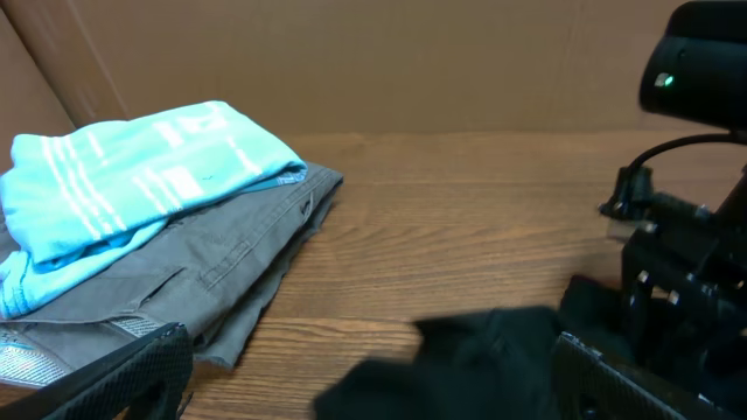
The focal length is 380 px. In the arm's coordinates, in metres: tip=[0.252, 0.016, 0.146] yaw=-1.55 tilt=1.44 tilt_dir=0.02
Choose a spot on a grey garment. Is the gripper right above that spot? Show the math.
Grey garment: pixel (199, 280)
Spot straight below the gripper: below the image
Gap right in the image ≈ -0.114 m
Gap up in the image ≈ 0.115 m
Image right, in the arm's axes = (cos(yaw), sin(yaw)) = (cos(-1.55), sin(-1.55)) = (0.021, -1.000)
Image up, in the arm's axes = (-sin(yaw), cos(yaw)) = (1.000, 0.021)
Move = gap right × image right + gap up × image up = -0.114 × (0.021, -1.000) + 0.115 × (1.000, 0.021) = (0.113, 0.116) m
Goal = tip + move = (0.252, 0.016) + (0.113, 0.116) = (0.365, 0.132) m
Length of the move = √(0.113² + 0.116²) = 0.162 m
Lined up (within 0.02 m)? 0.162 ≥ 0.02, so no
